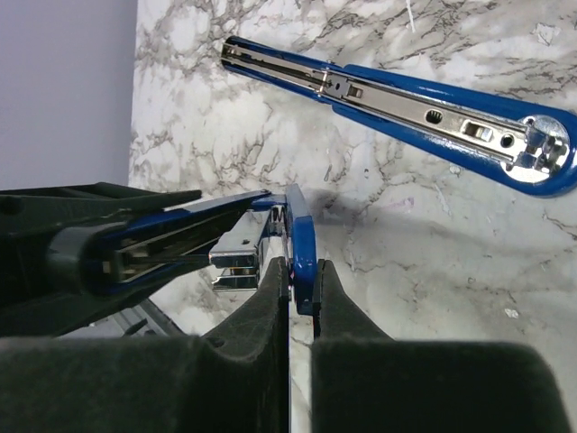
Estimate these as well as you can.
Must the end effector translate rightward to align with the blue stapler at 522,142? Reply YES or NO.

YES

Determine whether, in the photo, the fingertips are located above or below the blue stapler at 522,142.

below

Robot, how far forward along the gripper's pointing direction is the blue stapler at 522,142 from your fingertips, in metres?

0.036 metres

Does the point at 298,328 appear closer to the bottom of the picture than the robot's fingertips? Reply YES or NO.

YES

